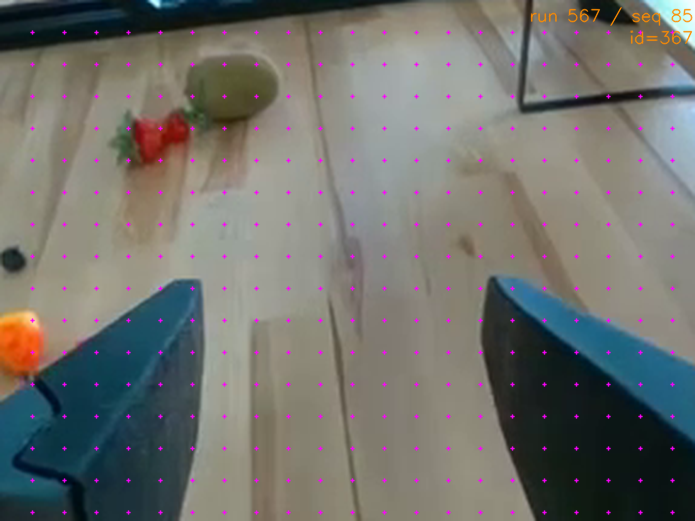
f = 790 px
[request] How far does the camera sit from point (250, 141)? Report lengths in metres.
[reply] 0.578
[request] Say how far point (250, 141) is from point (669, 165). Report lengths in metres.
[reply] 0.286
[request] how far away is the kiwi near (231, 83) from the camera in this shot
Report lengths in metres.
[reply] 0.584
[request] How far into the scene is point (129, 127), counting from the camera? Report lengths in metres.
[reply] 0.592
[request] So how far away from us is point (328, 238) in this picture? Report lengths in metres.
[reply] 0.486
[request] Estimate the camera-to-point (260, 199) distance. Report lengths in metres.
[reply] 0.522
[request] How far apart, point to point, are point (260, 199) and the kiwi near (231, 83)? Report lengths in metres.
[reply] 0.115
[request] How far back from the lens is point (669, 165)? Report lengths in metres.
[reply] 0.520
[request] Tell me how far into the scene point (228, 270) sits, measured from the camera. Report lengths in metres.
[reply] 0.469
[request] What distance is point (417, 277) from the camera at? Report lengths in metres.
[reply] 0.453
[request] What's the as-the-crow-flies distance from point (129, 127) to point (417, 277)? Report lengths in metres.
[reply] 0.272
